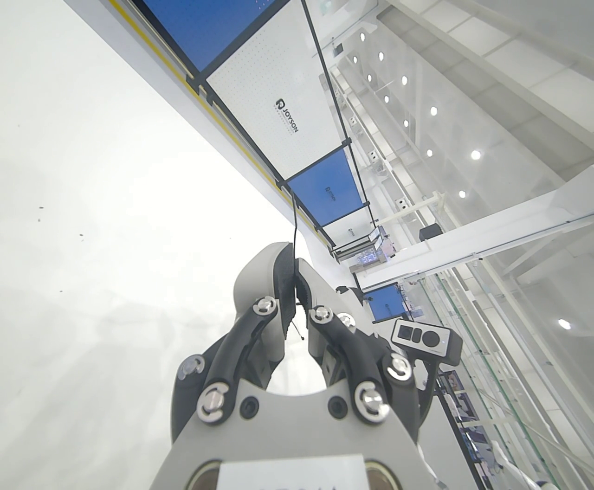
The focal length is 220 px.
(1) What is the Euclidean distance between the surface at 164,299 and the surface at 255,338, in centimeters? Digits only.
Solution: 18.4
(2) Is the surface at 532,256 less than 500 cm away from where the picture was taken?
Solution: yes
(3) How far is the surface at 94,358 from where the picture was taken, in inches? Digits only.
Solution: 6.0
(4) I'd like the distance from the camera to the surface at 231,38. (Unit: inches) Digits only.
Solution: 59.4
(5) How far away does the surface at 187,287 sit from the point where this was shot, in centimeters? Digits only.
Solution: 25.5
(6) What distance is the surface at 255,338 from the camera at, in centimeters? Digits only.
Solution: 8.2
